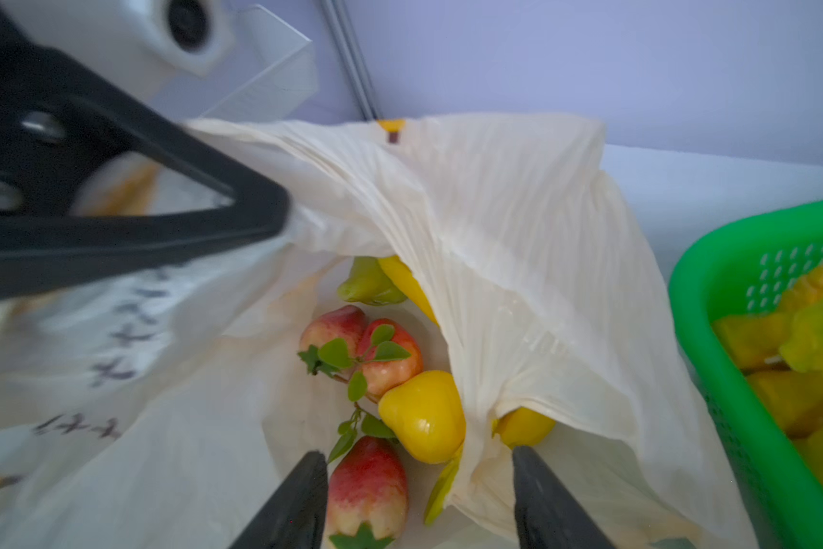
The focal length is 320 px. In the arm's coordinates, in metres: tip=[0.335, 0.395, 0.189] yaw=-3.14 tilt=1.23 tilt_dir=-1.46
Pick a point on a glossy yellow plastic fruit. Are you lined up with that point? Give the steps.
Glossy yellow plastic fruit: at (422, 407)
Spot straight below the gripper: (488, 538)
Offset right in the picture ≈ -0.024 m
Offset up in the picture ≈ 0.058 m
Picture right, in the arm's axes = (cos(yaw), sin(yaw)) = (cos(-3.14), sin(-3.14)) = (-1.000, -0.002)
Picture up, in the arm's axes = (-sin(yaw), cos(yaw)) = (0.002, -1.000)
Move = offset right · picture right + offset up · picture up = -0.024 · (-1.000, -0.002) + 0.058 · (0.002, -1.000) = (0.024, -0.058) m
New position = tip + move = (0.335, 0.395) + (0.024, -0.058) = (0.359, 0.337) m
Distance to move = √(0.024² + (-0.058)²) = 0.063 m
Lined up (within 0.02 m)? 0.063 ≥ 0.02, so no
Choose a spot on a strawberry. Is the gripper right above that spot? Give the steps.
Strawberry: at (368, 483)
Spot straight below the gripper: (488, 538)
Offset right in the picture ≈ -0.067 m
Offset up in the picture ≈ 0.024 m
Picture right, in the arm's axes = (cos(yaw), sin(yaw)) = (cos(-3.14), sin(-3.14)) = (-1.000, -0.002)
Picture up, in the arm's axes = (-sin(yaw), cos(yaw)) = (0.002, -1.000)
Move = offset right · picture right + offset up · picture up = -0.067 · (-1.000, -0.002) + 0.024 · (0.002, -1.000) = (0.067, -0.024) m
New position = tip + move = (0.335, 0.395) + (0.067, -0.024) = (0.402, 0.371) m
Distance to move = √(0.067² + (-0.024)²) = 0.071 m
Lined up (within 0.02 m)? 0.071 ≥ 0.02, so no
